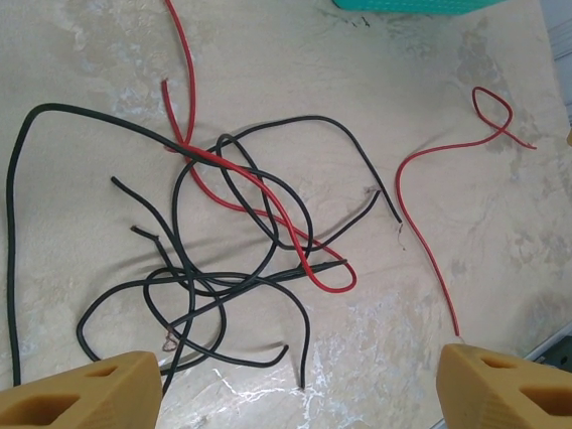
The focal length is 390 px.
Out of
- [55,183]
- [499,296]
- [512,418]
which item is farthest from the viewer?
[499,296]

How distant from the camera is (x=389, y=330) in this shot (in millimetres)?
332

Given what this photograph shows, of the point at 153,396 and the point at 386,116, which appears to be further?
the point at 386,116

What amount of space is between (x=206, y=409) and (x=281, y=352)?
0.201ft

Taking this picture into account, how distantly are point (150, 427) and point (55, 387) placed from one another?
26mm

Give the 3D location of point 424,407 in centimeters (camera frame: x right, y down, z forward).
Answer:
(12.3, 17.1, 34.0)

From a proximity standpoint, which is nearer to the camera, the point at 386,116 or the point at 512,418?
the point at 512,418

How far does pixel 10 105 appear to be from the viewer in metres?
0.218

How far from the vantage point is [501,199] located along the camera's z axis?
0.442 meters

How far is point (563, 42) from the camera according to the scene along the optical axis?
60.2 cm

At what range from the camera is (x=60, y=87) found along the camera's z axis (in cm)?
23.2

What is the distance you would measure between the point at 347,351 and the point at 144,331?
6.18 inches

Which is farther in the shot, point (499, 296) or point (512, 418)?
point (499, 296)

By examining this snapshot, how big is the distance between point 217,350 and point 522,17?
0.576 m

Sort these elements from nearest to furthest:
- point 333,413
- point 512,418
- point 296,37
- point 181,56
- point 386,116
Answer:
point 512,418
point 181,56
point 333,413
point 296,37
point 386,116

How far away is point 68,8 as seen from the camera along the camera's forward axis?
9.46 inches

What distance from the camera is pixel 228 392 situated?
0.256 m

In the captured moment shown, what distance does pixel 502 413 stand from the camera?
0.065 metres

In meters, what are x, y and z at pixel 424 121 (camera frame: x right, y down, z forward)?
(0.139, -0.093, 0.392)

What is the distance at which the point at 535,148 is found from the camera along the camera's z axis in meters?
0.494

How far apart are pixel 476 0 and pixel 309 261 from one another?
303mm

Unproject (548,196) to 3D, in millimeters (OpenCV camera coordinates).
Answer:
(338, -23, 496)

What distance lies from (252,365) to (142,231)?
115 mm
